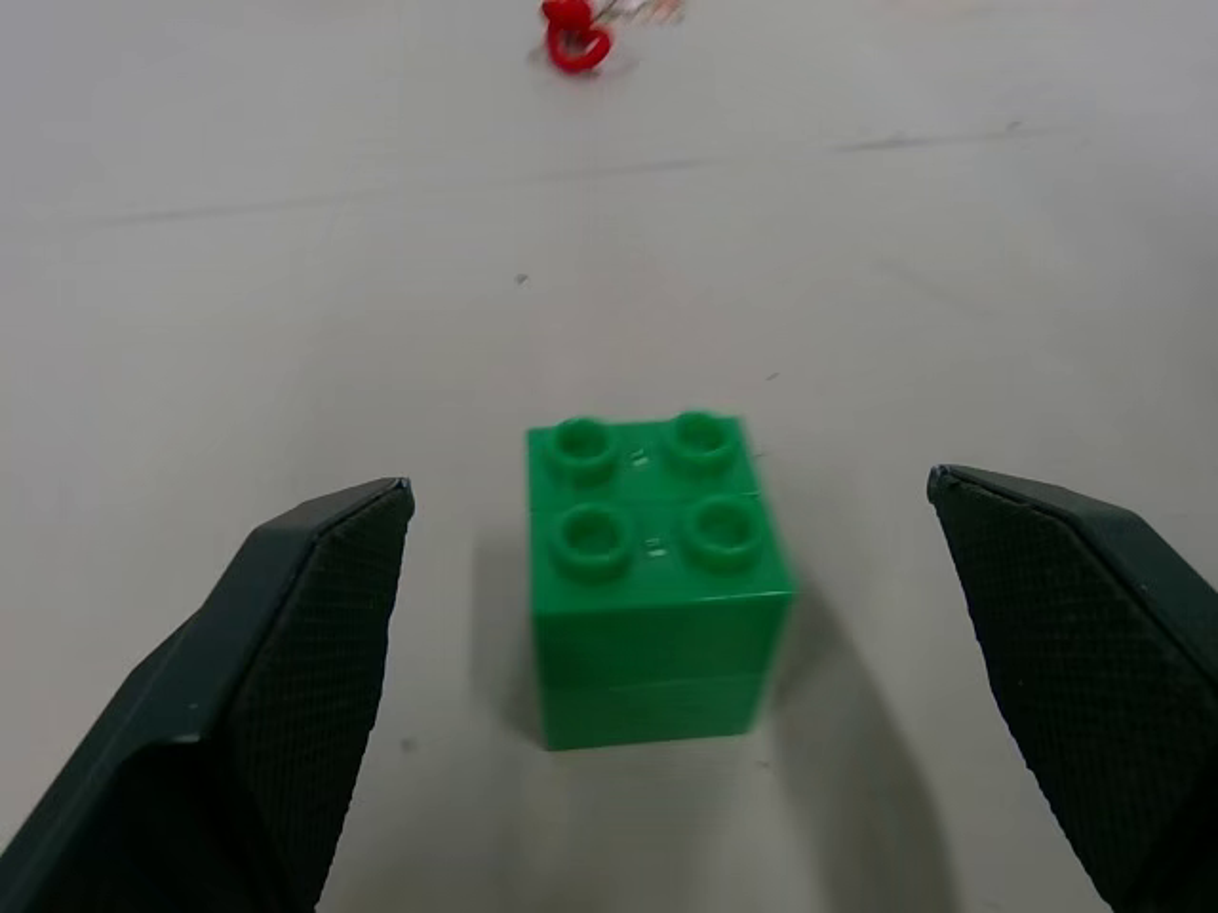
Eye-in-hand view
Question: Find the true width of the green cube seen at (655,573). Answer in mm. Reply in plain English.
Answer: Somewhere near 33 millimetres.

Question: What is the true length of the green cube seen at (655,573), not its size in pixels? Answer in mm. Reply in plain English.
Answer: It's about 47 millimetres long.

